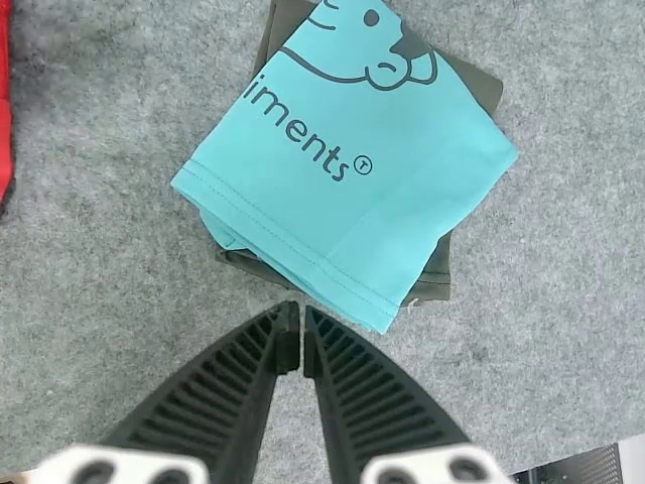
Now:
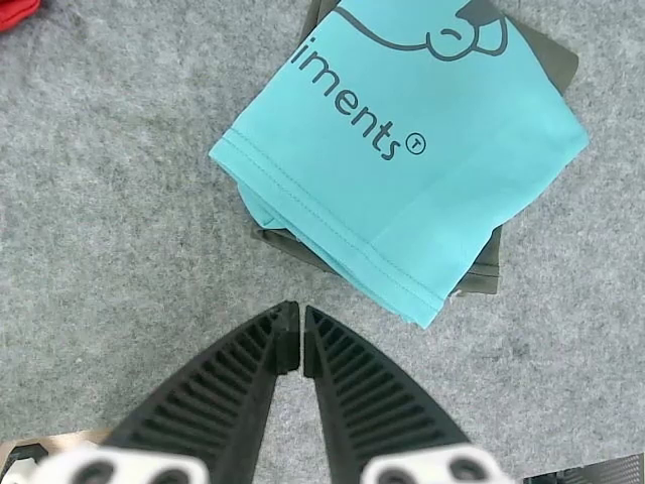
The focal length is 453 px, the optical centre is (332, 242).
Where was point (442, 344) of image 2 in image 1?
[405, 352]
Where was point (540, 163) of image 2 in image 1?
[476, 177]
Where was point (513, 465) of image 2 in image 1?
hidden
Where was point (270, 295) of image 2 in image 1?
[237, 316]
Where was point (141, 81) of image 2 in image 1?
[104, 120]
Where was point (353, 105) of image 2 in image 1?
[302, 133]
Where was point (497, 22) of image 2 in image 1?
[427, 55]
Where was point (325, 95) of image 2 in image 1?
[276, 125]
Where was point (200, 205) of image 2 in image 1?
[165, 233]
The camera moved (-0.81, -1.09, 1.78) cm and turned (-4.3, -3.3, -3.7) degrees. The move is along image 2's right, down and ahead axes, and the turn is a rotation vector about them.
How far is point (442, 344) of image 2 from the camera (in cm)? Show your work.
Match in image 1: (405, 352)
Lens distortion: small
Without the rotation = (405, 352) rotated by (4.3, 3.3, 3.7) degrees = (425, 323)
Shift in y = 323 - 344 = -21 px
Pixels from centre = 323 - 242 = 81 px
Depth = (focal length · move down - pixels from centre · move ahead) / shift = (453 · (-1.09) - 81 · 1.78) / (-21) = (-493.77 - 144.18) / (-21) = -637.95 / (-21) = 30.4 cm
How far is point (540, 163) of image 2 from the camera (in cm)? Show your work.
Match in image 1: (476, 177)
Lens distortion: small
Without the rotation = (476, 177) rotated by (4.3, 3.3, 3.7) degrees = (513, 151)
Shift in x = 513 - 540 = -27 px
Pixels from centre = 513 - 332 = 181 px
Depth = (focal length · move right - pixels from centre · move ahead) / shift = (453 · (-0.81) - 181 · 1.78) / (-27) = (-366.93 - 322.18) / (-27) = -689.11 / (-27) = 25.5 cm
